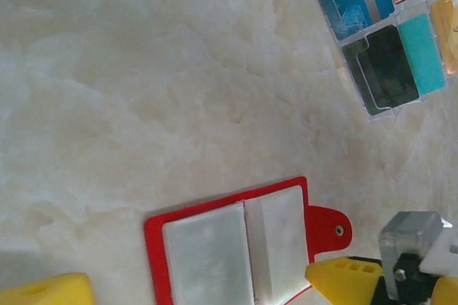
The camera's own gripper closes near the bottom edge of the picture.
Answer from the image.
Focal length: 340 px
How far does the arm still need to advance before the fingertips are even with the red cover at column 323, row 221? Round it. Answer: 19 centimetres
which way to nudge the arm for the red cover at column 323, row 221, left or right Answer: right
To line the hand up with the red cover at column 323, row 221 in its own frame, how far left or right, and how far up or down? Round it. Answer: right: 6 centimetres, down: 11 centimetres
